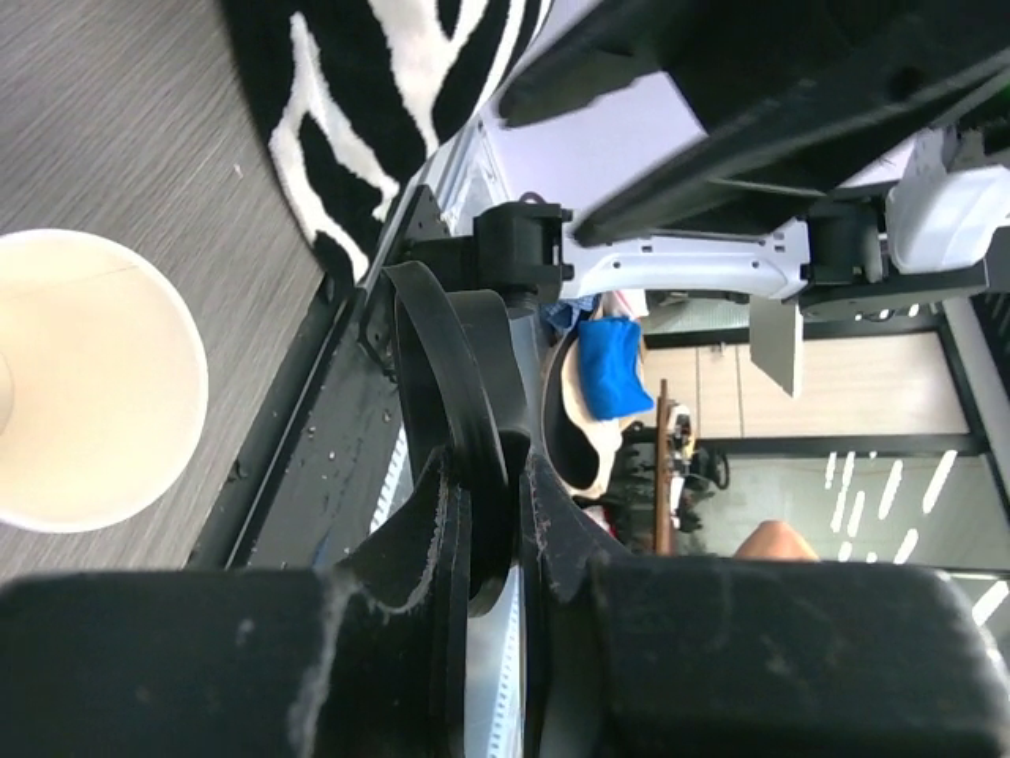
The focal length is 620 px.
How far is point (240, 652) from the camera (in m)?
0.03
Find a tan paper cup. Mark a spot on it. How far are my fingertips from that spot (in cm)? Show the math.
Where the fingertips would meet: at (492, 458), depth ≈ 14.9 cm
Tan paper cup: at (103, 367), depth ≈ 22.0 cm
Ahead = object depth − fingertip depth = 22.0 − 14.9 = 7.1 cm
Right of the fingertips ≈ -14.1 cm
Down from the fingertips ≈ -2.4 cm
Distance = √(ahead² + right² + down²) = √(7.1² + (-14.1)² + (-2.4)²) = 16.0 cm
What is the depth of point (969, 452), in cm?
374.7
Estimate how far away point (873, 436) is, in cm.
388.9
